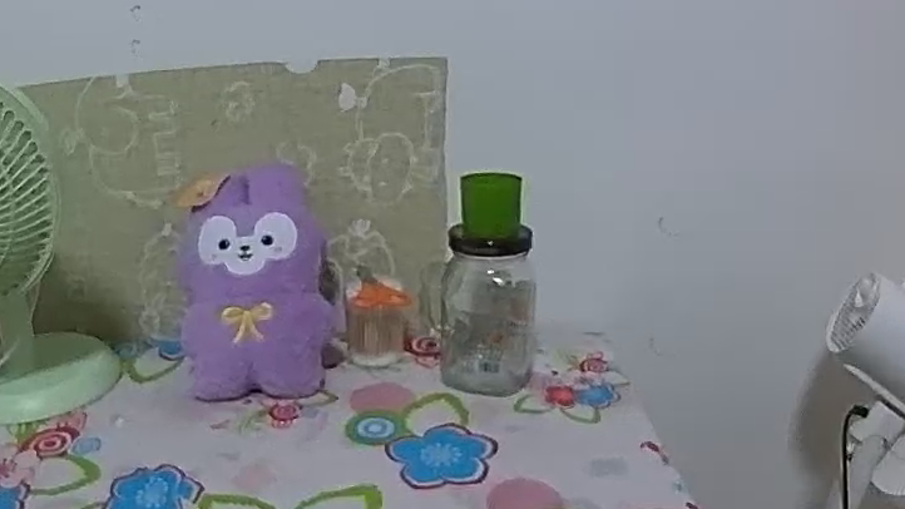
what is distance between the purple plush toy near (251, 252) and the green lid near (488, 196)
They're about 21.5cm apart.
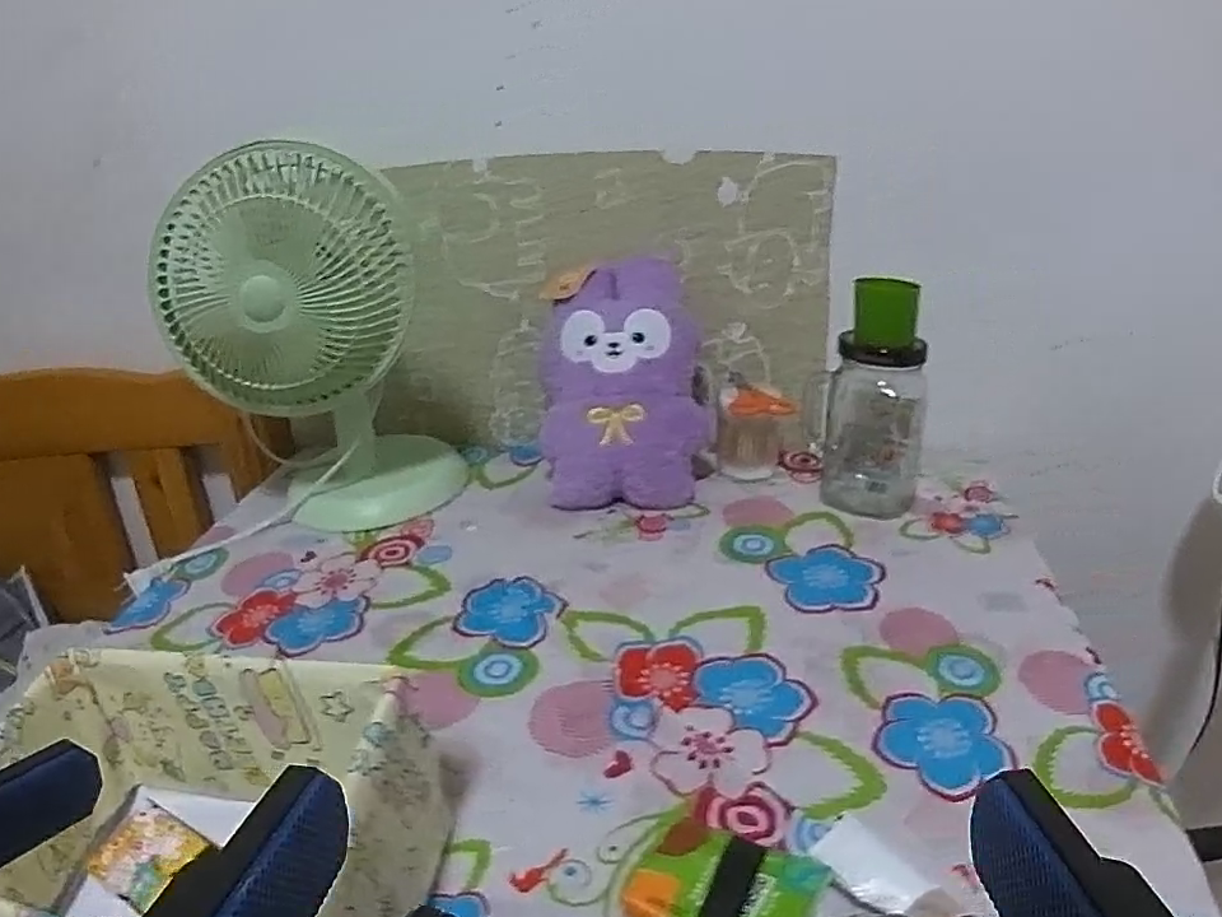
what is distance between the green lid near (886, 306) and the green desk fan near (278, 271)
They're about 44.3cm apart.
